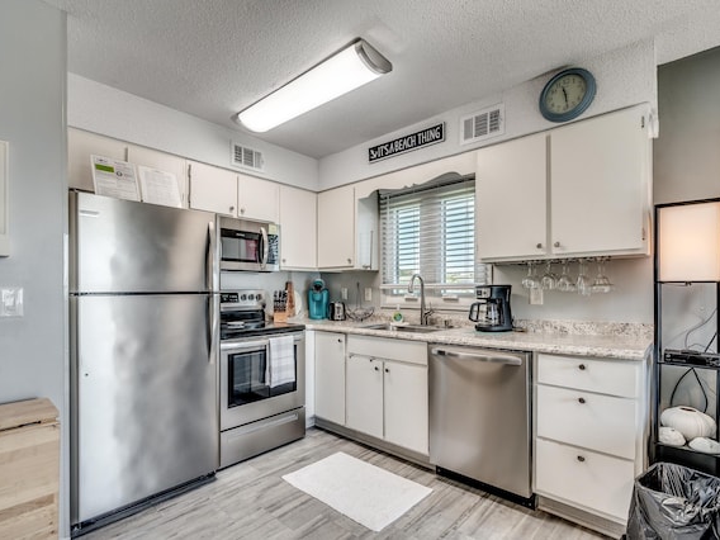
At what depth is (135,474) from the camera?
82.6 inches

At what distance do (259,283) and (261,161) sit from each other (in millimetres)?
1110

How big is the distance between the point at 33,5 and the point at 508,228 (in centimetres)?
276

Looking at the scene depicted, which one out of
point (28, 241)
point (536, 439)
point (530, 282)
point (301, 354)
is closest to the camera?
point (28, 241)

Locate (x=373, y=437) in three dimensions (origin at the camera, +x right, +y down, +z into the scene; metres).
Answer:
(0.10, 1.28, 2.87)

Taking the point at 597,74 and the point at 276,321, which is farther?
the point at 276,321

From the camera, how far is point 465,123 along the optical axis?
2.77 m

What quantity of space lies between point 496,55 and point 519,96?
16.7 inches

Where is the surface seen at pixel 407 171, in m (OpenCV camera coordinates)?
(0.40, -0.82, 3.15)

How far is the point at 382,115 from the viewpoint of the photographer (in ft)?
9.64

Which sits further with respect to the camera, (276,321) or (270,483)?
(276,321)

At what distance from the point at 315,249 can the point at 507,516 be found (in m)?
2.69

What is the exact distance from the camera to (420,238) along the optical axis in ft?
11.3

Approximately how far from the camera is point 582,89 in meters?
2.21

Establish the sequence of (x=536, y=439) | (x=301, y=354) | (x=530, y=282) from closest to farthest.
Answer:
(x=536, y=439) → (x=530, y=282) → (x=301, y=354)

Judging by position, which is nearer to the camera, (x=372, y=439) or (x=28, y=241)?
(x=28, y=241)

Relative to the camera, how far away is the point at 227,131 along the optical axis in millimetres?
3145

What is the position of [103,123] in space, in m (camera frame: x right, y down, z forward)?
(-1.67, -0.96, 2.46)

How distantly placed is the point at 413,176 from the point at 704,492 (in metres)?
2.50

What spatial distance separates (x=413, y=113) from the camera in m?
2.91

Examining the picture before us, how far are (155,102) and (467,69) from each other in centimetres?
216

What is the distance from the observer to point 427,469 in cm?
257

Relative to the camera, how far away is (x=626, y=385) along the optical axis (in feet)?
5.91
